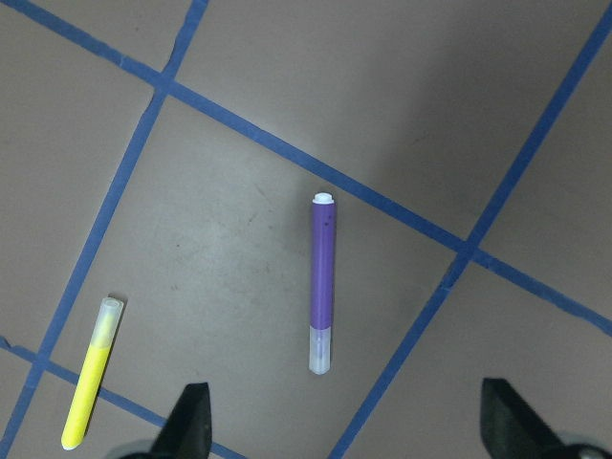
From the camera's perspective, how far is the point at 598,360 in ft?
1.094

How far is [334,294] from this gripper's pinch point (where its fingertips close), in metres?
0.171

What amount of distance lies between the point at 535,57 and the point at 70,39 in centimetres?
31.1

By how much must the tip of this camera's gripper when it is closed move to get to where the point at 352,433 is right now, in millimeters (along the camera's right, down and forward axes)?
(23, 105, 195)

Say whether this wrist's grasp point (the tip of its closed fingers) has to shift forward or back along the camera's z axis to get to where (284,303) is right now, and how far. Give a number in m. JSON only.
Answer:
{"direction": "forward", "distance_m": 0.174}

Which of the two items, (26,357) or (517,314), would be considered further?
(26,357)

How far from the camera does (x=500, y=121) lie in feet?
0.987

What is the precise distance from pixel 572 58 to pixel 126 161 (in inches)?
12.24

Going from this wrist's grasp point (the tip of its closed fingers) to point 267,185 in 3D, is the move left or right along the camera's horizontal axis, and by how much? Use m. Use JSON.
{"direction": "left", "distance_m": 0.042}

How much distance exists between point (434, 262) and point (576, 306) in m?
0.110

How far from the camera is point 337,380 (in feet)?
1.134

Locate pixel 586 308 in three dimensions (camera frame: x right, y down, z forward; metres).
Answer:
(0.205, 0.057, 0.326)

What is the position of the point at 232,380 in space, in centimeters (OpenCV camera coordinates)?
(-6.0, 11.7, 34.9)

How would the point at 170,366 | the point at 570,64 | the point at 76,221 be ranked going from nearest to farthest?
the point at 570,64, the point at 76,221, the point at 170,366

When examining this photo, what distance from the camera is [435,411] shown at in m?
0.348

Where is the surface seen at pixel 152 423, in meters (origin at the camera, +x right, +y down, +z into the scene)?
(-0.127, 0.156, 0.360)

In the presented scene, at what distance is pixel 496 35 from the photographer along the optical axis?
0.290 m

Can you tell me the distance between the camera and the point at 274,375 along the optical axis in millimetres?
347

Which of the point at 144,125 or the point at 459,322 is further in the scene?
the point at 459,322

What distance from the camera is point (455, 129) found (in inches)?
11.93

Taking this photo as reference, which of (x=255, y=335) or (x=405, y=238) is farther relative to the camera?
(x=255, y=335)

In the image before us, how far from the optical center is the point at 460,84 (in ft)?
0.974

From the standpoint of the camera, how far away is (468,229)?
31.7 cm

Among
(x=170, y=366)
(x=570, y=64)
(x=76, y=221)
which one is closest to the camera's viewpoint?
(x=570, y=64)

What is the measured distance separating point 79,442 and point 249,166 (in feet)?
0.864

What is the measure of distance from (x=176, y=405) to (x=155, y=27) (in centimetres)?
26.1

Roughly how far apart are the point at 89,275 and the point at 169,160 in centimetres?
11.0
